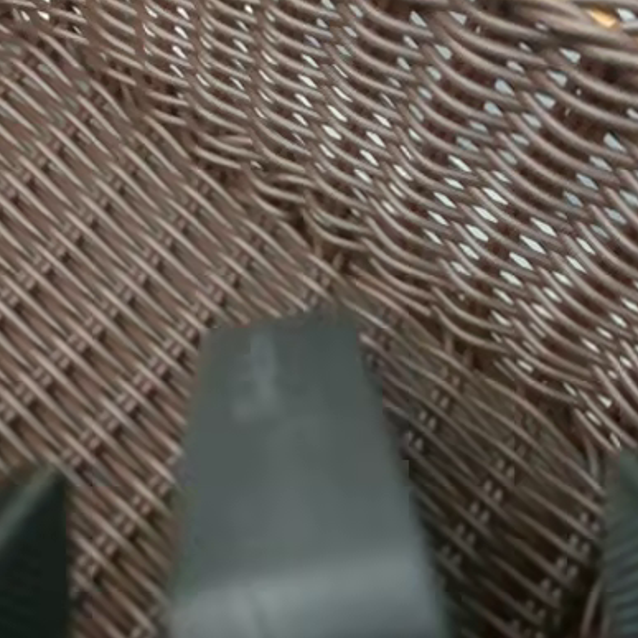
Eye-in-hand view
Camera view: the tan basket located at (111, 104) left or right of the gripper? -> Left.
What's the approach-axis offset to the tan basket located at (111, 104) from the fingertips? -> 6.5 inches.
